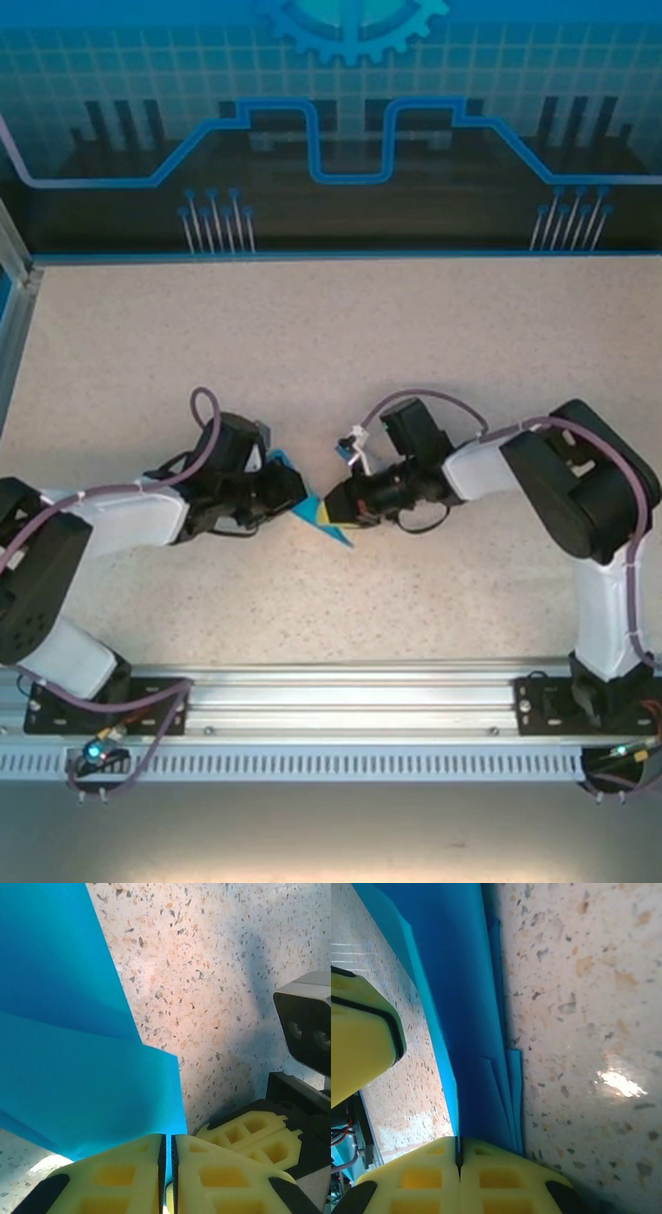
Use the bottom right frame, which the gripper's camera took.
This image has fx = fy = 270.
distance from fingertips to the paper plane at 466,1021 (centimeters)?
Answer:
I'd put it at 4.5 cm.
